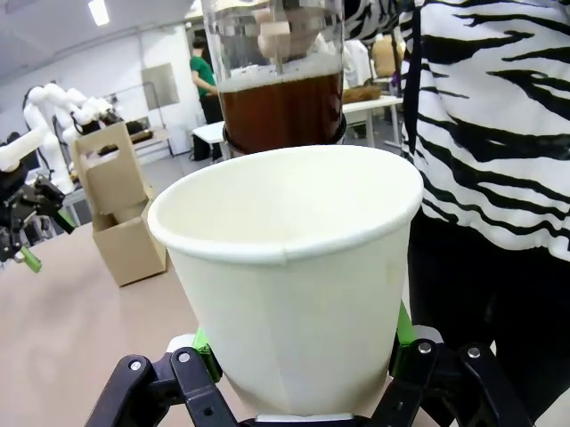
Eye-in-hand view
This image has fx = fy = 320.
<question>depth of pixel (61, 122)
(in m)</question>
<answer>Roughly 2.188m.</answer>
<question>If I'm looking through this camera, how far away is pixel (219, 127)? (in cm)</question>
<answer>Roughly 174.1cm.</answer>
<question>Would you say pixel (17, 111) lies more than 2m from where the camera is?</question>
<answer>Yes.</answer>
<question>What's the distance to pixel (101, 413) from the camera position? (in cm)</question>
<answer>Roughly 7.7cm.</answer>
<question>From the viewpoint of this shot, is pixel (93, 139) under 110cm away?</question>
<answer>Yes.</answer>
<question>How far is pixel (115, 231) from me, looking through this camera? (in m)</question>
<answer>Roughly 0.411m.</answer>
